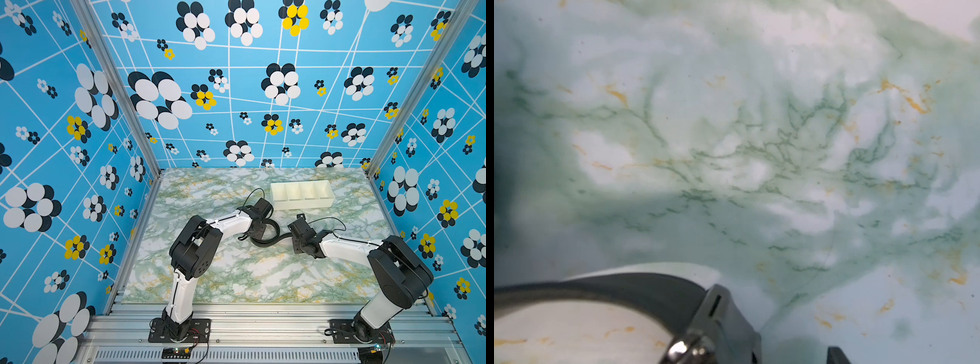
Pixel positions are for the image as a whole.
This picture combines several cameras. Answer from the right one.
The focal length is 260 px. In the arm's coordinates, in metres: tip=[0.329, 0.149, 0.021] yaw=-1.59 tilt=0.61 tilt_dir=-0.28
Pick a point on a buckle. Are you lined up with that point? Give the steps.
Buckle: at (703, 361)
Going straight down, the gripper lands at: (764, 352)
Error right in the image ≈ -0.022 m
Error up in the image ≈ 0.014 m (as if seen from straight overhead; perspective puts the point's pixel below the landing spot)
Image right, in the arm's axes = (cos(yaw), sin(yaw)) = (cos(-1.59), sin(-1.59)) = (-0.019, -1.000)
Image up, in the arm's axes = (-sin(yaw), cos(yaw)) = (1.000, -0.019)
Move = error right · image right + error up · image up = -0.022 · (-0.019, -1.000) + 0.014 · (1.000, -0.019) = (0.014, 0.022) m
Goal = tip + move = (0.329, 0.149) + (0.014, 0.022) = (0.343, 0.171) m
Distance to move = √(0.014² + 0.022²) = 0.026 m
Lined up (within 0.02 m)? 0.026 ≥ 0.02, so no
